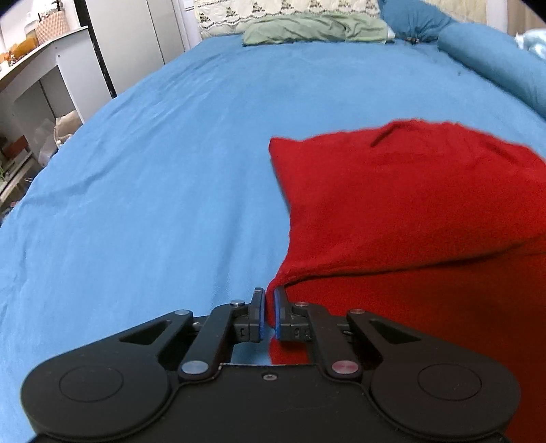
Relative to the camera, is the spot at [345, 250] farther off than the spot at [165, 215]?
[A] Yes
[B] No
=> [B]
What's the distance to the spot at [86, 257] from the camera position?
[A] 97mm
[B] 189mm
[C] 369mm
=> [B]
Under 100mm from the camera, the spot at [139, 221]?
[A] Yes
[B] No
=> [B]
Need the farther of the spot at [237, 22] and the spot at [234, 292] from the camera.
[A] the spot at [237, 22]
[B] the spot at [234, 292]
=> [A]
Depth estimate for the spot at [402, 306], please.
[A] 65mm
[B] 128mm
=> [B]
